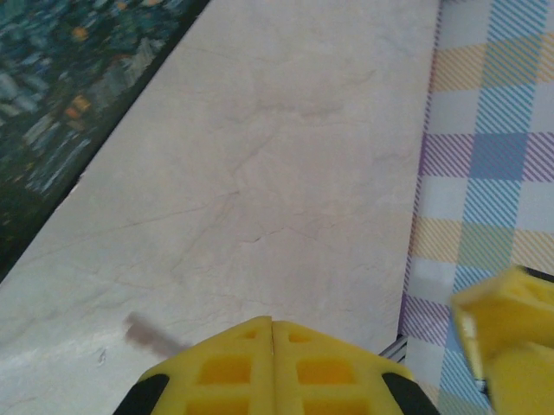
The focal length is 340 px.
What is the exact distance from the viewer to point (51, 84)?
0.110 metres

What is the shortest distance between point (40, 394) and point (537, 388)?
9.50 inches

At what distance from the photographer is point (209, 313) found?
0.290 m

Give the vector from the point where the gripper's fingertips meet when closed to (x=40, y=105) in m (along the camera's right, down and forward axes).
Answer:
(-0.075, -0.069, 0.015)

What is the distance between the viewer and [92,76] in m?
0.119

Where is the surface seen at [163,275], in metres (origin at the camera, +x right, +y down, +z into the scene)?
(-0.080, 0.049, 0.250)

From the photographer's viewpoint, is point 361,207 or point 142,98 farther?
point 361,207

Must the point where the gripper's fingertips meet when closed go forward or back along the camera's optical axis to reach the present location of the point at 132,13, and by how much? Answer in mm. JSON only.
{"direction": "forward", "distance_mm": 33}

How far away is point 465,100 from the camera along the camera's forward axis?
26.62 inches

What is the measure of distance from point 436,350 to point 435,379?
60 millimetres

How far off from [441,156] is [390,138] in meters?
0.227

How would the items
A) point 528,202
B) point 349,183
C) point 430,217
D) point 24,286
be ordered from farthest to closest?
point 430,217 → point 528,202 → point 349,183 → point 24,286

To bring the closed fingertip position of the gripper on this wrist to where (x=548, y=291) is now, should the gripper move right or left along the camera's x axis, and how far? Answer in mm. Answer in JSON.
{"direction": "right", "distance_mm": 112}

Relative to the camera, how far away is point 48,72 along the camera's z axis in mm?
109

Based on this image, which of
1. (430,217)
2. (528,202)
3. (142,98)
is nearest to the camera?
(142,98)

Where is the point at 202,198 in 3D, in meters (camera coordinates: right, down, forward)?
(-0.055, -0.008, 0.269)

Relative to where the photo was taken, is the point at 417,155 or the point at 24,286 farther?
the point at 417,155

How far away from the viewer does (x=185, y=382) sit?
2.36 inches

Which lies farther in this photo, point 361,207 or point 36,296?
point 361,207

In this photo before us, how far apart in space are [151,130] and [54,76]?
12.0 centimetres

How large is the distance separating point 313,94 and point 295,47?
5.3 centimetres

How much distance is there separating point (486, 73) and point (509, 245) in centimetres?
33.3

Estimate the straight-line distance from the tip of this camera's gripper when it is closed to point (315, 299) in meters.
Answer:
0.343

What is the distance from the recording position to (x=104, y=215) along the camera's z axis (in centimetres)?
21.2

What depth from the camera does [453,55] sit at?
0.690 metres

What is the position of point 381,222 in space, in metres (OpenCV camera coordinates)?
(0.178, 0.023, 0.552)

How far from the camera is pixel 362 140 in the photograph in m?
0.466
